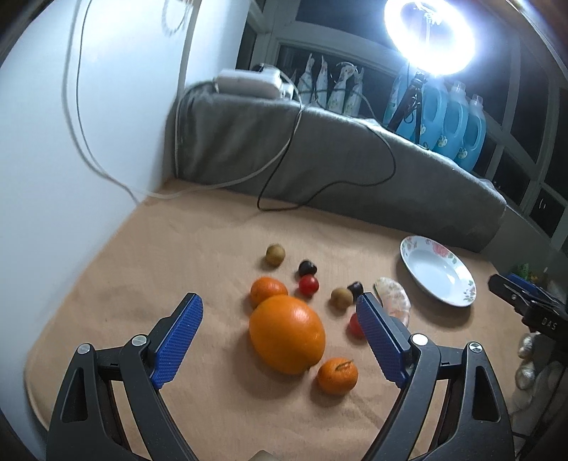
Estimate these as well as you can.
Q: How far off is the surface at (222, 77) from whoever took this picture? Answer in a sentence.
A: The picture puts the surface at (222, 77) at a depth of 0.318 metres.
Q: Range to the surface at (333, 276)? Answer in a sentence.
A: The range from the camera to the surface at (333, 276) is 0.294 metres.
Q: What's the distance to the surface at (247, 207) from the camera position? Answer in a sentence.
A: From where the picture was taken, the surface at (247, 207) is about 0.392 metres away.
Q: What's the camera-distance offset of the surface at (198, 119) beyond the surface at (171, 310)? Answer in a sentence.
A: Taking the surface at (171, 310) as the reference, the surface at (198, 119) is farther away by 0.143 metres.
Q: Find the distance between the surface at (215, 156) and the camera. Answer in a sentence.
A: The distance between the lens and the surface at (215, 156) is 0.391 metres.
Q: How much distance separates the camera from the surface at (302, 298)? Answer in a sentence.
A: The distance from the camera to the surface at (302, 298) comes out to 0.257 metres.
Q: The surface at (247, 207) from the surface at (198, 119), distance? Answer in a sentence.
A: distance from the surface at (247, 207) to the surface at (198, 119) is roughly 0.195 metres
